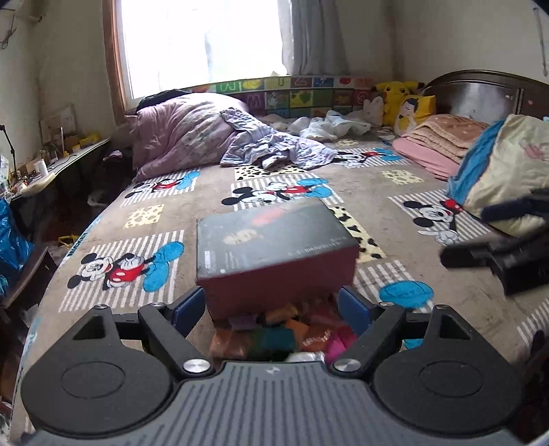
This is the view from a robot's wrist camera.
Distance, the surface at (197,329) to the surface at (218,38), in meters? 1.8
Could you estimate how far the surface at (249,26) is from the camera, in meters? 1.4
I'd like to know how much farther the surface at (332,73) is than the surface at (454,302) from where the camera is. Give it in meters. 1.2
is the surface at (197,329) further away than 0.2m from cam Yep
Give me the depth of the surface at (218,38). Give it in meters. 1.4
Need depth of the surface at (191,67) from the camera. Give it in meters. 1.5
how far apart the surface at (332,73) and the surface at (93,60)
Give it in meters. 1.8
